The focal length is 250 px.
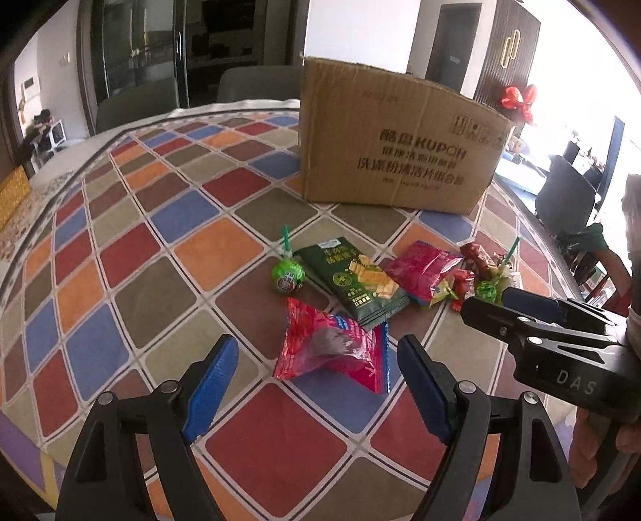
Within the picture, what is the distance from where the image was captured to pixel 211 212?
241mm

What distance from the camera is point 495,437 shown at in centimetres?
11.7

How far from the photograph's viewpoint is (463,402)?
0.06m

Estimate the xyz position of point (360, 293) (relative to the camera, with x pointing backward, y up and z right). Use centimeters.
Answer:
(-16.6, -1.4, 2.9)

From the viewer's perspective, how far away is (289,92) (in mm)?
575

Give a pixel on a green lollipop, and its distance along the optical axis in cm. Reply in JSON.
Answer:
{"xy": [288, 276], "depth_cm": 17.3}

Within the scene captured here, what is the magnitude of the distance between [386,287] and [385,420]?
0.09m

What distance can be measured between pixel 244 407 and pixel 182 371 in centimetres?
5.0

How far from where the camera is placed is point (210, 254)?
206 mm

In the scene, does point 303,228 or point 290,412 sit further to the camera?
point 303,228

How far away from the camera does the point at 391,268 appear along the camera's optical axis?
199mm

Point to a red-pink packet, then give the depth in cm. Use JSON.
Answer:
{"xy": [332, 348], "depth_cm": 13.8}

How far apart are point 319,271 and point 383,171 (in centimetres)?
12.9

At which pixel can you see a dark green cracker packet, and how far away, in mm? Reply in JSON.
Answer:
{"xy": [356, 280], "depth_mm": 175}

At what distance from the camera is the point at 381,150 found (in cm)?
20.7

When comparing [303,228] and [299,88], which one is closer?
[303,228]

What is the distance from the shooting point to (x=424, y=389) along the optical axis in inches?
3.11

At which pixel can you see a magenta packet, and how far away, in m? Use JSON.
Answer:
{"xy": [420, 268], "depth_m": 0.186}

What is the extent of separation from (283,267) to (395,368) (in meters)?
0.11

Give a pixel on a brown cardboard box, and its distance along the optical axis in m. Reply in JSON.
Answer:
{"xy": [394, 140], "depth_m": 0.198}

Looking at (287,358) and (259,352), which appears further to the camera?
(259,352)

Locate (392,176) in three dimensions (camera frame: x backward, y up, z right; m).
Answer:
(-0.232, 0.099, 0.077)
